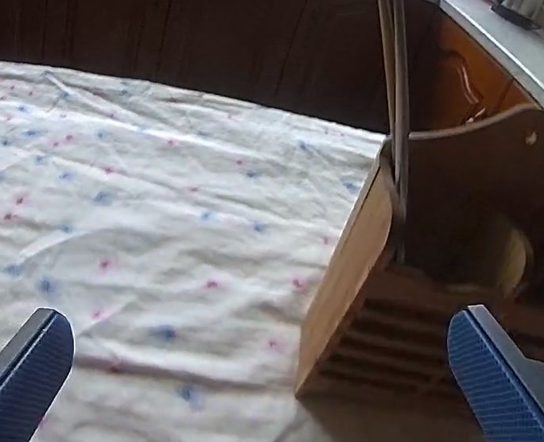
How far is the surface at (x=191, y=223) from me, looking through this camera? approximately 0.355 metres
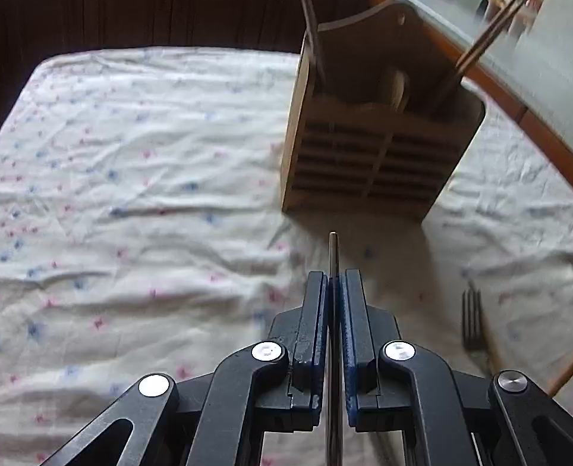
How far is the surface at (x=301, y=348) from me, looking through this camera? approximately 0.084 metres
